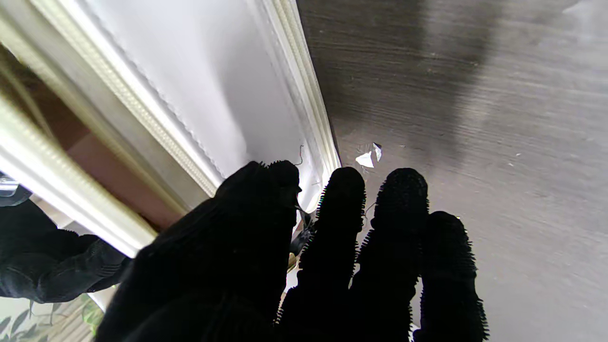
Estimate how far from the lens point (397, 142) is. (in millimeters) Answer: Estimated at 138 mm.
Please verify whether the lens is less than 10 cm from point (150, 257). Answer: Yes.
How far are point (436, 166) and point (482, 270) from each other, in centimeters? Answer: About 10.5 cm apart.
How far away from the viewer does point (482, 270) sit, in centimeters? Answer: Roughly 18.3 cm.
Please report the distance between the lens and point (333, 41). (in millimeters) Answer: Estimated at 114 mm.
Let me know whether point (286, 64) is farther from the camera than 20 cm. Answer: No.
